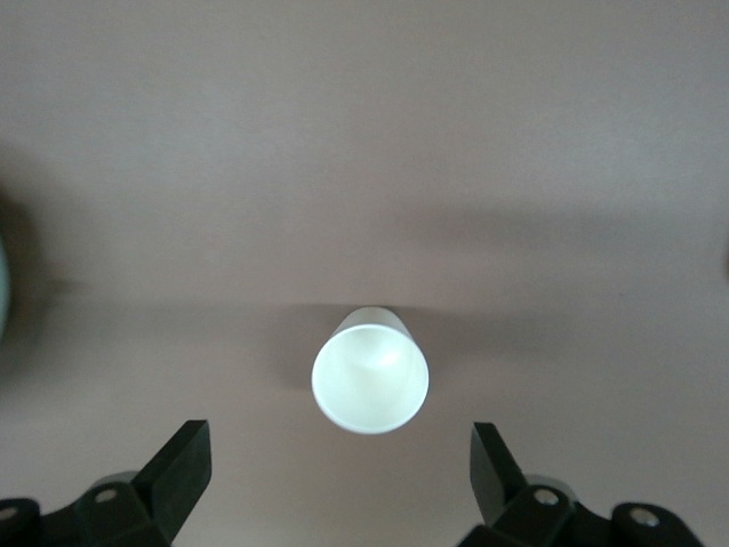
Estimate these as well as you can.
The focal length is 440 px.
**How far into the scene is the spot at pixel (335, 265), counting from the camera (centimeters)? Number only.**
36.2

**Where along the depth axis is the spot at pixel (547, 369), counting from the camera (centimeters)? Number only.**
38.0

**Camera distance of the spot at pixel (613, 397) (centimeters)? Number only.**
38.6

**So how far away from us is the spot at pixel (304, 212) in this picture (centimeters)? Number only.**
35.4

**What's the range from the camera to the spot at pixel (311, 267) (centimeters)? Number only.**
36.3

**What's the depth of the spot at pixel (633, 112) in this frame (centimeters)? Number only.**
33.8

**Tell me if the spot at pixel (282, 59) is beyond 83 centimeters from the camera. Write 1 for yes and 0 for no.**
0

